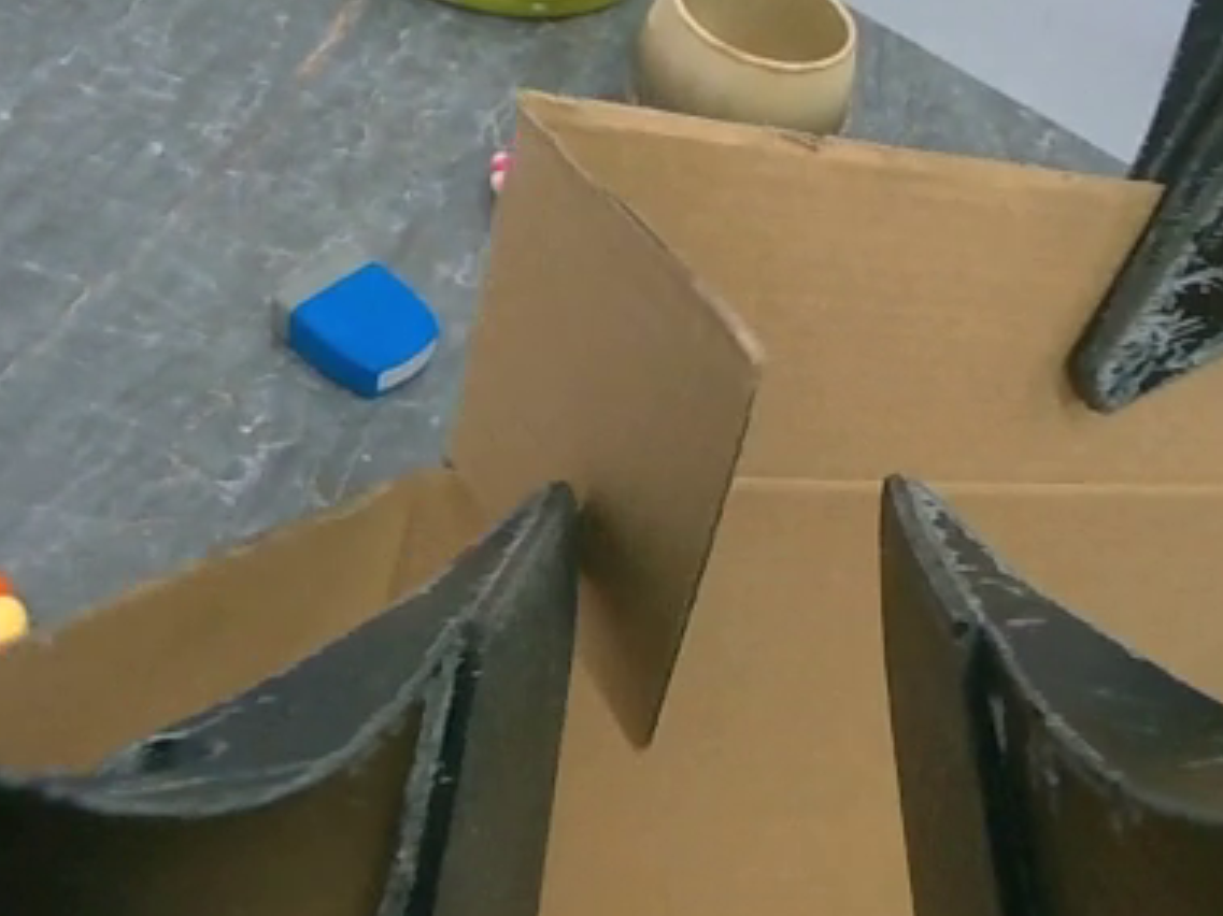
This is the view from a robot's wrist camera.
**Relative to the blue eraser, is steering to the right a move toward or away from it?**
away from

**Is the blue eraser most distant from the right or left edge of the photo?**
right

